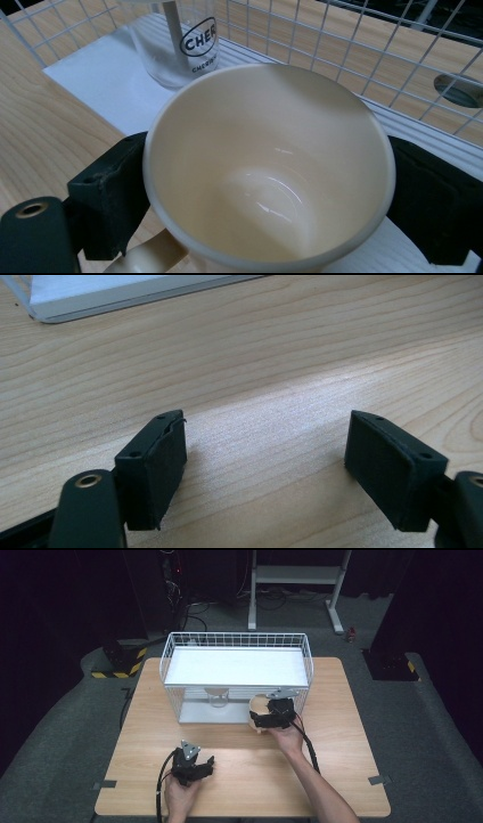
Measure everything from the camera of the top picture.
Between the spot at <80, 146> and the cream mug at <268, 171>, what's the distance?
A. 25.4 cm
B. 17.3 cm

B

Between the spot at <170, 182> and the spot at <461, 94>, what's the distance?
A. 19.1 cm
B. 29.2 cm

B

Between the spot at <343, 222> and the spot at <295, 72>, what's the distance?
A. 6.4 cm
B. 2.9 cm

A

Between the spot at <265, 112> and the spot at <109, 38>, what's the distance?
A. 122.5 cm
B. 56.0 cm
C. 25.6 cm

C

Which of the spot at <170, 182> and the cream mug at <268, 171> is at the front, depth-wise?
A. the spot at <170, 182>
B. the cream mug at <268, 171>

A

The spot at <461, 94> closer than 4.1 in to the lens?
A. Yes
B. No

B

